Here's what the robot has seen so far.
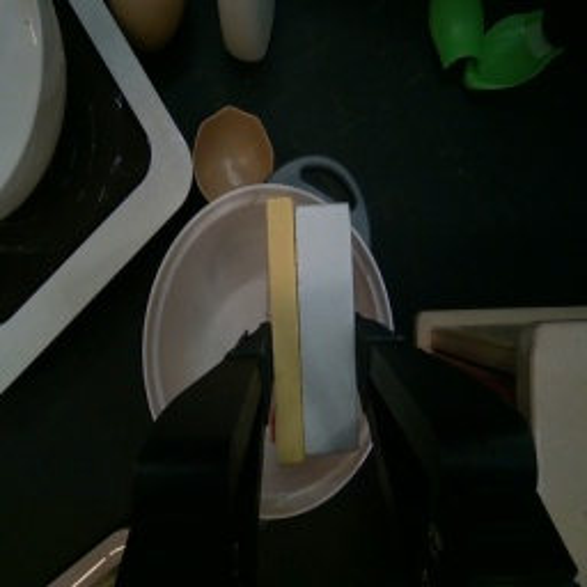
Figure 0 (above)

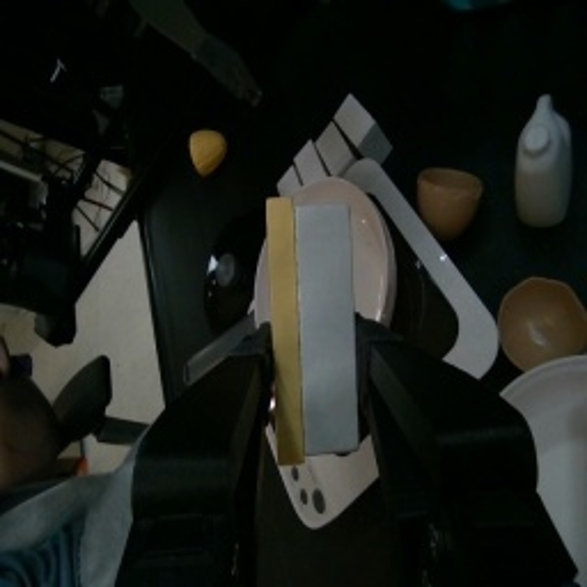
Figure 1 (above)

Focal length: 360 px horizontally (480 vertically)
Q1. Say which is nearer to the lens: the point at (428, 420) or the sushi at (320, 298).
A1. The point at (428, 420)

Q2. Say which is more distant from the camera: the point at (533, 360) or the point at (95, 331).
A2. The point at (95, 331)

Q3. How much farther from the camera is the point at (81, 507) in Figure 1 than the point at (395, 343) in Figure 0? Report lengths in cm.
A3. 62.5 cm

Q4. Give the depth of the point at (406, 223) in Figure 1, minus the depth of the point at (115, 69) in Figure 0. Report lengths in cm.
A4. 7.1 cm

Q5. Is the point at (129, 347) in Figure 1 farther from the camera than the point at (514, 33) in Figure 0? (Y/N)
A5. Y

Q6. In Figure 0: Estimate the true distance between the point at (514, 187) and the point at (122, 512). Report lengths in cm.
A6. 27.5 cm

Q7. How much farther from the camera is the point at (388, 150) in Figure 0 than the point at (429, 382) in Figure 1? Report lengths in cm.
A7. 12.7 cm

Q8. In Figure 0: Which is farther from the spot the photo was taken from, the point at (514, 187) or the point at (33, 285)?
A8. The point at (514, 187)

